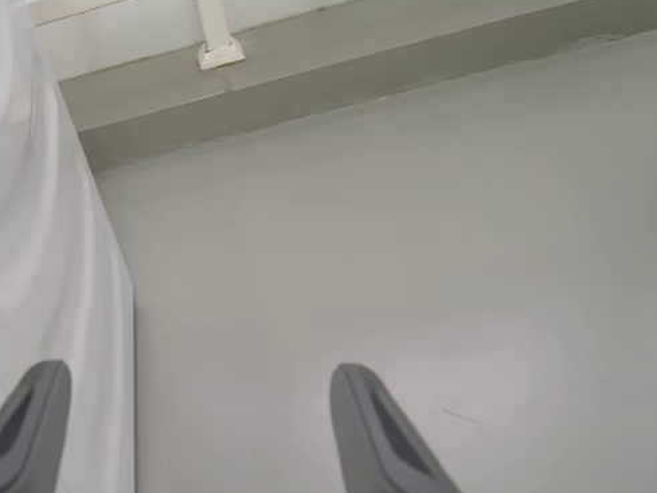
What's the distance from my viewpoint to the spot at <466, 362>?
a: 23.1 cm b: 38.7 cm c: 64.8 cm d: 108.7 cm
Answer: c
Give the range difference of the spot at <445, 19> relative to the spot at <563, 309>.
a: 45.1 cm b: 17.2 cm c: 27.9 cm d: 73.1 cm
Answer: a
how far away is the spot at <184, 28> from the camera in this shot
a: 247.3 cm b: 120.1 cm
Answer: b
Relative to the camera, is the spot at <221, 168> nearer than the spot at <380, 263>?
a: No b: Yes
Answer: a
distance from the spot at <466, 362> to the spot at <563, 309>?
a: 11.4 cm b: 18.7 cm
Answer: a
